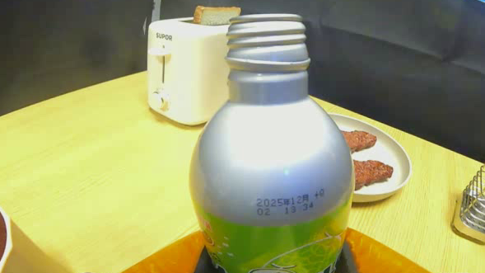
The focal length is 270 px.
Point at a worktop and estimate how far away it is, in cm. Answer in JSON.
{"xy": [97, 180], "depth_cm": 28.6}
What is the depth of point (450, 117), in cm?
49.5
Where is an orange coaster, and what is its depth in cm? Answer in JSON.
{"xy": [160, 267], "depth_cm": 9.5}
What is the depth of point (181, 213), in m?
0.267
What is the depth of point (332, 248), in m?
0.098
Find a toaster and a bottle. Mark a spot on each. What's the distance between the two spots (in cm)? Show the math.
Toaster: at (180, 72), depth ≈ 38.0 cm
Bottle: at (270, 180), depth ≈ 7.9 cm
Difference in the image plane ≈ 17.9 cm
Depth difference = 38.0 - 7.9 = 30.1 cm
Distance = sqrt(difference in the image plane^2 + depth difference^2) = sqrt(17.9^2 + 30.1^2) = 35.0 cm
